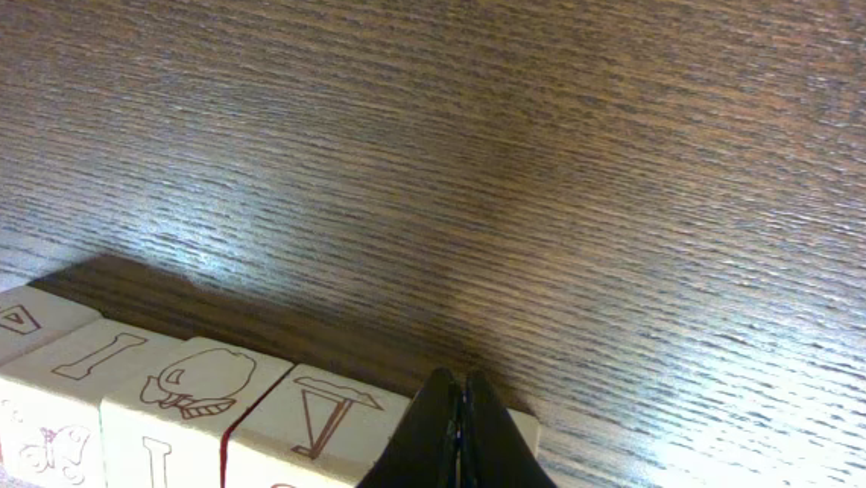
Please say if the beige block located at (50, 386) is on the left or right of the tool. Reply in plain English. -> In this image, the beige block located at (50, 386) sits on the gripper's left.
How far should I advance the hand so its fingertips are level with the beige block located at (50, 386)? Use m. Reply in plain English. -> The along-axis distance from the fingertips to the beige block located at (50, 386) works out to 0.012 m.
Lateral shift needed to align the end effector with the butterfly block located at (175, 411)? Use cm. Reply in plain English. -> To be in line with the butterfly block located at (175, 411), the fingertips should slide 6.0 cm to the left.
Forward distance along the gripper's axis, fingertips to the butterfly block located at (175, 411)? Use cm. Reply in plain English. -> Only counting the approach direction, the butterfly block located at (175, 411) is forward of the fingertip plane by 0.6 cm.
